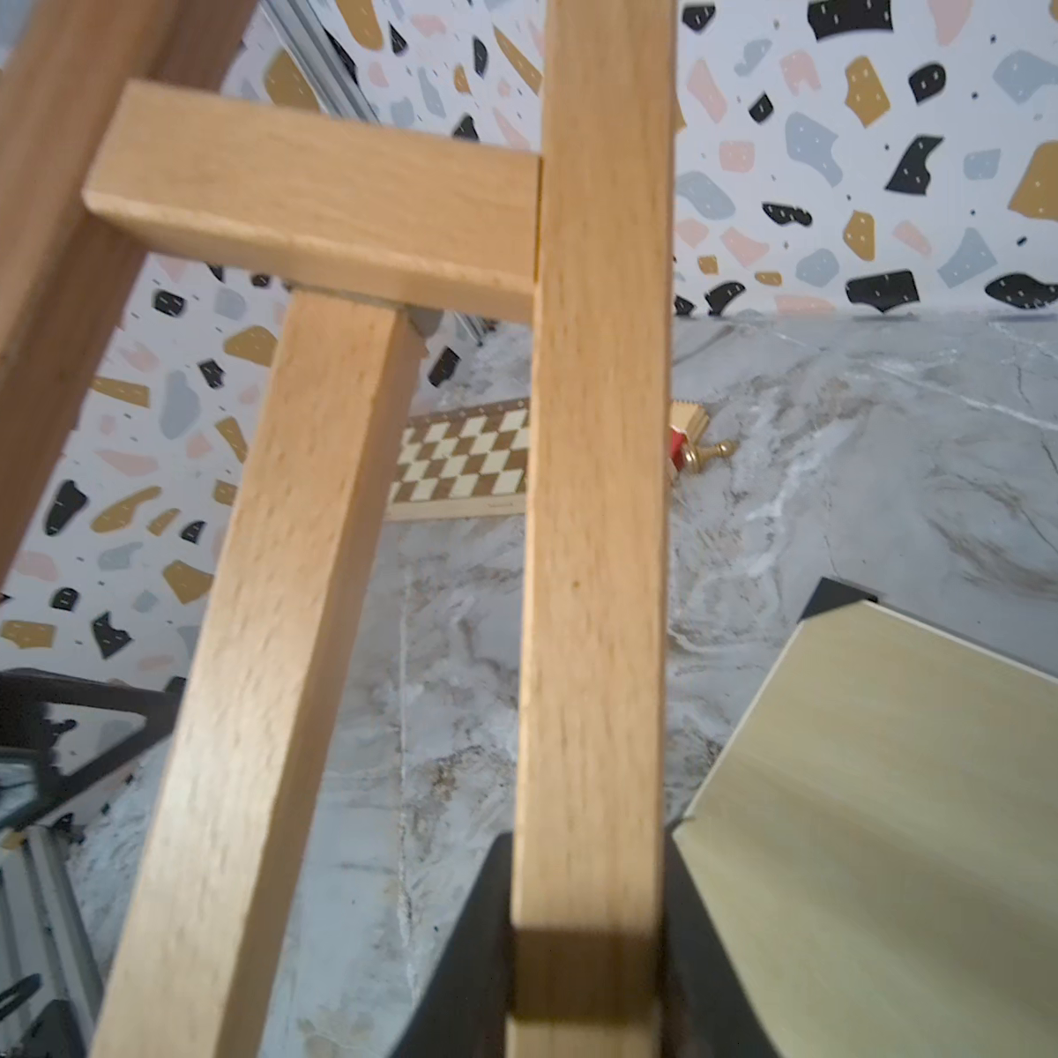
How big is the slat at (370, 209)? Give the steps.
Actual size ≈ 6.5 cm
Endpoints: (96, 159), (535, 240)
Size in pixels = sqrt((535 - 96)^2 + (240 - 159)^2) = 446 px
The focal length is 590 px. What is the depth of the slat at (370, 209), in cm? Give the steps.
Depth = focal length * actual size / size in pixels = 590 * 6.5 / 446 = 8.6 cm
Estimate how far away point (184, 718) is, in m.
0.092
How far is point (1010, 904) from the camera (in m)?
0.251
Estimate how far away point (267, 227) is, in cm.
8.6
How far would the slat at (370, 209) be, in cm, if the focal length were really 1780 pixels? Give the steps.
Depth = focal length * actual size / size in pixels = 1780 * 6.5 / 446 = 25.9 cm
